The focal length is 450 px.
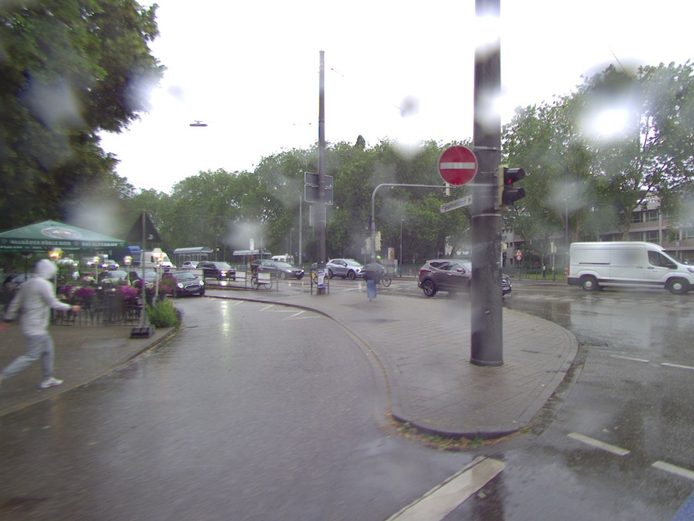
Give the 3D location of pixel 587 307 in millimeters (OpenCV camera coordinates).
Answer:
(12368, 2327, 22572)

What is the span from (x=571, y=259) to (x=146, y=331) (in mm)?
20712

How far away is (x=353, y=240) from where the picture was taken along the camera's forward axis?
6955cm

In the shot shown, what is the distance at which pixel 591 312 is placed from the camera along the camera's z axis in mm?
22434

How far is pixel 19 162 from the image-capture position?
9552 millimetres

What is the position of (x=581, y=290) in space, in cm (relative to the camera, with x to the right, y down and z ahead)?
(1203, 147, 2256)

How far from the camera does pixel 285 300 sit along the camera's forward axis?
1955 centimetres

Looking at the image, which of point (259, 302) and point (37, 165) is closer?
point (37, 165)

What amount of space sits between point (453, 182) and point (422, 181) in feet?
1.50

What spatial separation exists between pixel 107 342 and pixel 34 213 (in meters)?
32.3

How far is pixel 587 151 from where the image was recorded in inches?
1646

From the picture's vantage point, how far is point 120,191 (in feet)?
227

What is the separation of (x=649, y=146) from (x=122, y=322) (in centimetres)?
4482

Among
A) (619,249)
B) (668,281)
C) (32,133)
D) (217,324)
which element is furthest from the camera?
(619,249)

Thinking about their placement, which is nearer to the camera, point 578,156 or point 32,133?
point 32,133

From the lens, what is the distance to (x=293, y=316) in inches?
565

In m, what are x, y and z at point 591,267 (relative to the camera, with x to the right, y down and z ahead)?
(12.49, 0.33, 22.43)

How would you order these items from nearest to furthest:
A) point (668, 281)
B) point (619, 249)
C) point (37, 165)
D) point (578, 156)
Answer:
point (37, 165) → point (668, 281) → point (619, 249) → point (578, 156)

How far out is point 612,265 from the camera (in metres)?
21.8

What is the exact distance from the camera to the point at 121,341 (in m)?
9.99

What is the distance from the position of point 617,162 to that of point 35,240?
40585 mm

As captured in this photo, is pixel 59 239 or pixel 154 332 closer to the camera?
pixel 154 332

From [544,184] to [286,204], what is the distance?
43.3m
